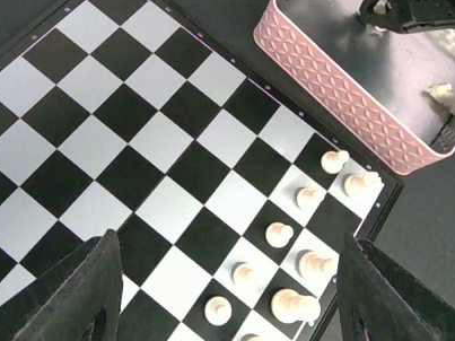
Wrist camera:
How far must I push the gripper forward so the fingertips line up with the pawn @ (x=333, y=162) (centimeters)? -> 19.4 cm
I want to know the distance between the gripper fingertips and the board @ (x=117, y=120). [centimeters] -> 21.7 cm
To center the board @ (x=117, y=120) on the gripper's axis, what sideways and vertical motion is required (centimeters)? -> 7.8 cm to the left; 6.4 cm down
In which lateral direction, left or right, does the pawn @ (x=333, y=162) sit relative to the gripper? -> right
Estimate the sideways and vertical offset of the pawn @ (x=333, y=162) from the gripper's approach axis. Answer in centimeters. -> 7.0 cm to the right; 9.7 cm down
